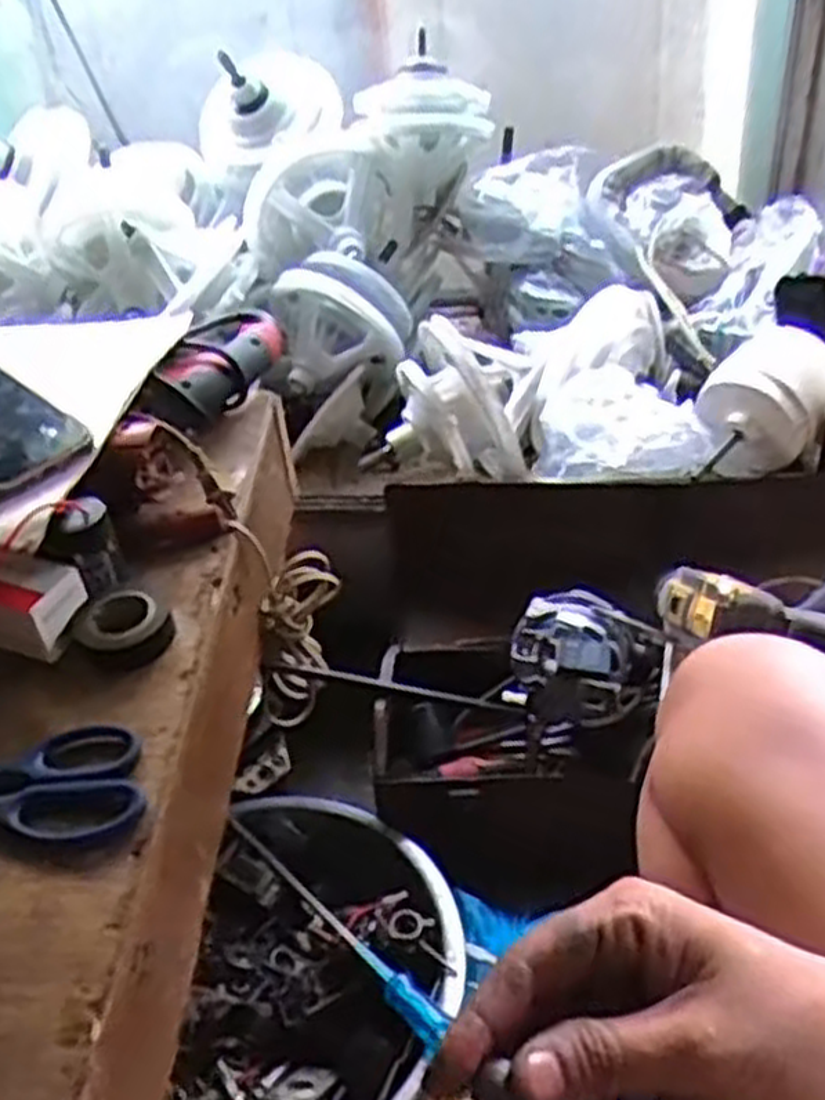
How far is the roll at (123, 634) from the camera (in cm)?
63.5
